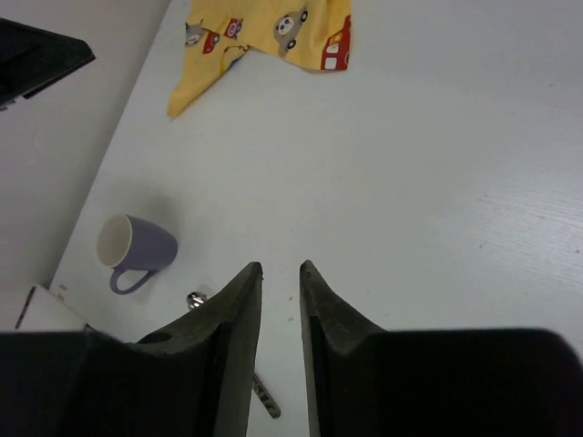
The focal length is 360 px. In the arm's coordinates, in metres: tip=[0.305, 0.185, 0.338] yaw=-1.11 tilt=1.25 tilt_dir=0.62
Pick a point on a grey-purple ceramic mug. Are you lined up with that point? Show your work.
Grey-purple ceramic mug: at (132, 243)
Where the gripper would land if lowered straight down: (412, 316)
Offset right in the picture ~ -0.354 m
Offset up in the picture ~ 0.110 m
Picture right, in the arm's axes = (cos(yaw), sin(yaw)) = (cos(-1.11), sin(-1.11)) = (0.445, -0.896)
Picture up, in the arm's axes = (-sin(yaw), cos(yaw)) = (0.896, 0.445)
Move = offset right * picture right + offset up * picture up = -0.354 * (0.445, -0.896) + 0.110 * (0.896, 0.445) = (-0.059, 0.366) m
New position = tip + move = (0.305, 0.185) + (-0.059, 0.366) = (0.246, 0.551) m
Distance to move = sqrt((-0.059)**2 + 0.366**2) = 0.371 m
Lined up (within 0.02 m)? 0.371 >= 0.02, so no
